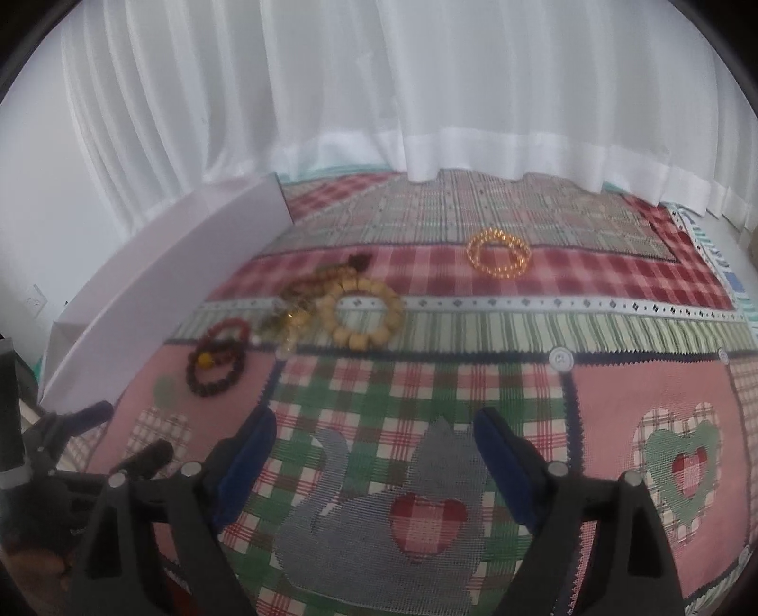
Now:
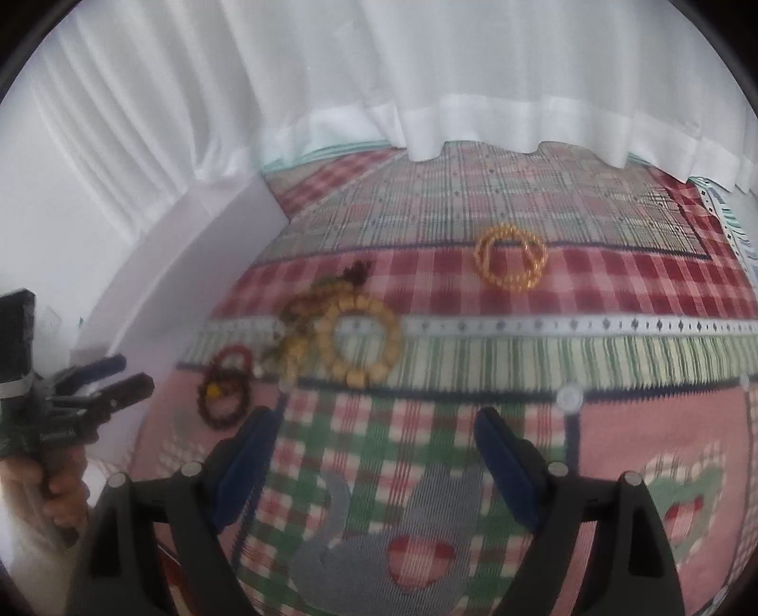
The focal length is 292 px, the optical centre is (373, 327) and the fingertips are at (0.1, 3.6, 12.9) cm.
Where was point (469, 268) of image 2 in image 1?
[462, 261]
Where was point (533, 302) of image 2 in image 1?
[520, 286]
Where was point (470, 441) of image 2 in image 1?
[472, 396]
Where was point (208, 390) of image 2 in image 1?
[199, 358]
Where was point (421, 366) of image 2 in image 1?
[421, 333]
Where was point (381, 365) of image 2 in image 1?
[383, 330]
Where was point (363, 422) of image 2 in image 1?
[363, 382]
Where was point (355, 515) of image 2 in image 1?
[353, 475]
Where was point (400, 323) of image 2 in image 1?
[400, 300]
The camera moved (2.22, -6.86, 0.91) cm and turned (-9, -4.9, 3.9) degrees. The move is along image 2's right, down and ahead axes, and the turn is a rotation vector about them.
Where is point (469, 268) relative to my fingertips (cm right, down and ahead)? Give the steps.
In image 1: (462, 261)
Lens distortion: small
Corrected for the turn = (462, 261) rotated by (9, 4.9, -3.9) degrees = (489, 200)
Parallax in y = 200 - 268 = -68 px
Pixels from centre = 200 - 327 = -127 px
Depth = (focal length * move down - pixels from centre * move ahead) / parallax = (292 * (-6.86) - (-127) * 0.91) / (-68) = (-2003.12 - (-115.57)) / (-68) = -1887.55 / (-68) = 27.8 cm
Right of the camera ≈ 9.6 cm
Down from the camera ≈ -5.9 cm
Offset = (right, down, depth) - fingertips = (9.6, -5.9, 27.8) - (0.1, 3.6, 12.9) = (9.5, -9.5, 14.9) cm
Between the fingers? no
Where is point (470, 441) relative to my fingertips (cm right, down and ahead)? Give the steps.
In image 1: (472, 396)
Lens distortion: too large to triangulate
Depth ≈ 19.0 cm
Right of the camera ≈ 6.9 cm
Down from the camera ≈ 8.2 cm
Offset = (right, down, depth) - fingertips = (6.9, 8.2, 19.0) - (0.1, 3.6, 12.9) = (6.8, 4.6, 6.1) cm
Between the fingers? no
